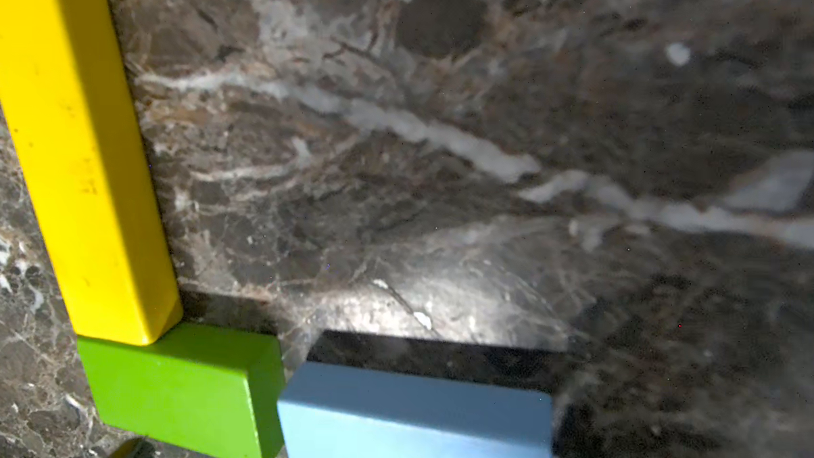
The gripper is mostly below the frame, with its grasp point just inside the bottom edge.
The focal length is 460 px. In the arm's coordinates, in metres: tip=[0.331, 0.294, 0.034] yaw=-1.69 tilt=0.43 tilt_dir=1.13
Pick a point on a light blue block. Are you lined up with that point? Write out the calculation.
Light blue block: at (428, 454)
Going straight down, the gripper lands at: (362, 440)
Offset right in the picture ~ 0.014 m
Offset up in the picture ~ 0.002 m
Picture right, in the arm's axes = (cos(yaw), sin(yaw)) = (cos(-1.69), sin(-1.69)) = (-0.119, -0.993)
Picture up, in the arm's axes = (-sin(yaw), cos(yaw)) = (0.993, -0.119)
Move = offset right * picture right + offset up * picture up = 0.014 * (-0.119, -0.993) + 0.002 * (0.993, -0.119) = (0.000, -0.014) m
New position = tip + move = (0.331, 0.294) + (0.000, -0.014) = (0.331, 0.280) m
Length of the move = sqrt(0.000**2 + (-0.014)**2) = 0.014 m
Lined up (within 0.02 m)? 0.014 < 0.02, so yes
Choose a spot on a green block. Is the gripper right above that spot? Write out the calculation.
Green block: at (189, 390)
Going straight down, the gripper lands at: (362, 440)
Offset right in the picture ~ -0.047 m
Offset up in the picture ~ -0.004 m
Picture right, in the arm's axes = (cos(yaw), sin(yaw)) = (cos(-1.69), sin(-1.69)) = (-0.119, -0.993)
Picture up, in the arm's axes = (-sin(yaw), cos(yaw)) = (0.993, -0.119)
Move = offset right * picture right + offset up * picture up = -0.047 * (-0.119, -0.993) + (-0.004) * (0.993, -0.119) = (0.002, 0.047) m
New position = tip + move = (0.331, 0.294) + (0.002, 0.047) = (0.333, 0.341) m
Length of the move = sqrt(0.002**2 + 0.047**2) = 0.047 m
Lined up (within 0.02 m)? 0.047 >= 0.02, so no
